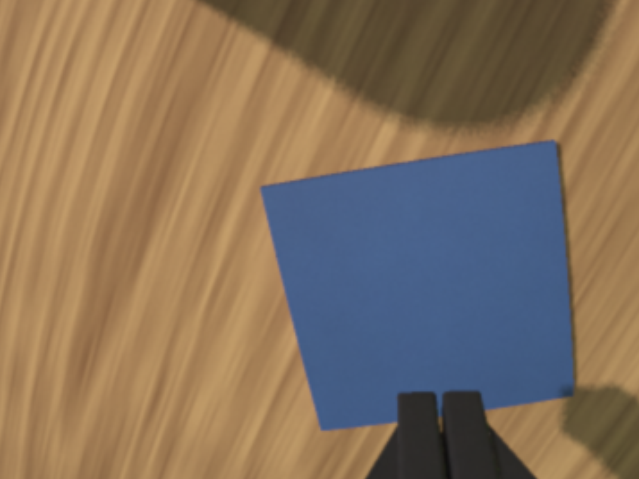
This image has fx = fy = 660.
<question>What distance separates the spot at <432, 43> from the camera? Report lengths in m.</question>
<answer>0.163</answer>
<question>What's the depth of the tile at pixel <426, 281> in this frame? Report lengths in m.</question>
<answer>0.182</answer>
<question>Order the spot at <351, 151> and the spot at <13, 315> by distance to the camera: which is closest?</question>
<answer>spot at <351, 151></answer>
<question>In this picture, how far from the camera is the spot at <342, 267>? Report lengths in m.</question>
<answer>0.183</answer>
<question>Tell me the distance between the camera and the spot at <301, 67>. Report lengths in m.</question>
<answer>0.169</answer>
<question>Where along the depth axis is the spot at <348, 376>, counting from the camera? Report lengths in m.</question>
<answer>0.195</answer>
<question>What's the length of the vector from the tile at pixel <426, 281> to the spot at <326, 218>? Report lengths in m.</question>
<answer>0.033</answer>
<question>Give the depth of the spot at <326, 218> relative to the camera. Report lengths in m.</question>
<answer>0.179</answer>
